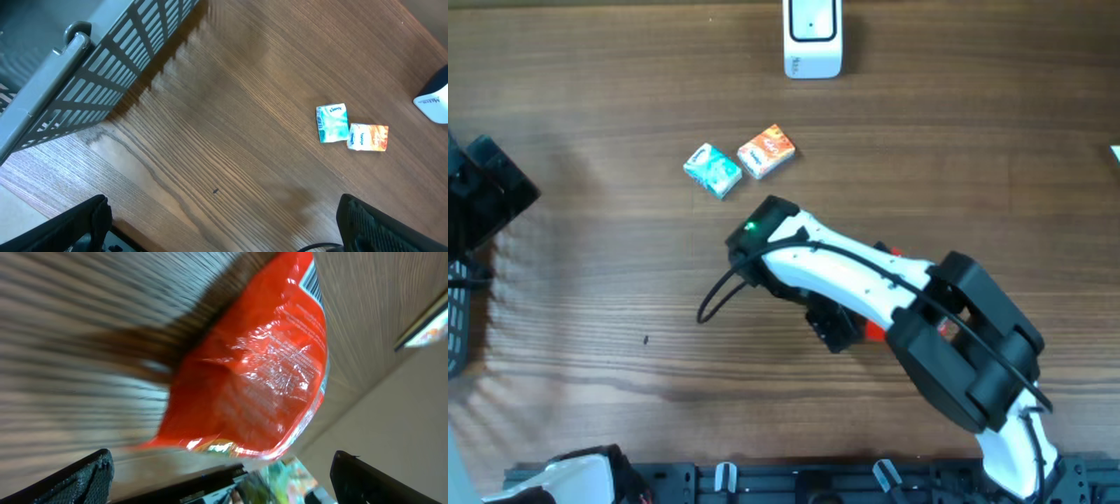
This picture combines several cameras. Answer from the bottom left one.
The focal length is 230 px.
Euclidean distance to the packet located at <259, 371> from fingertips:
1.9 inches
